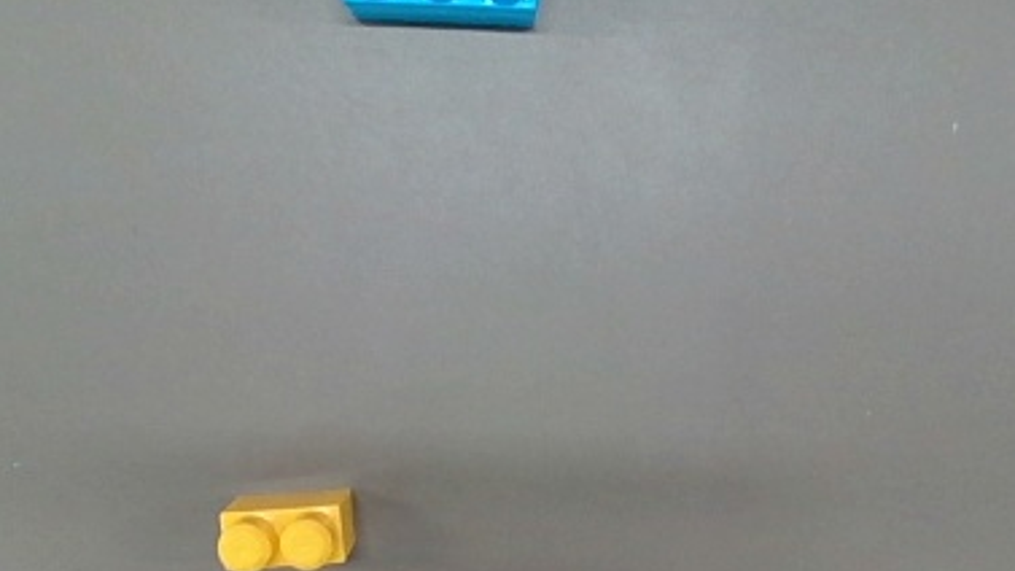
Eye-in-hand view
* **width of the yellow block:** 3.8 centimeters
* **the yellow block tip-to-tip length:** 6.5 centimeters
* **camera depth of the yellow block:** 52.8 centimeters
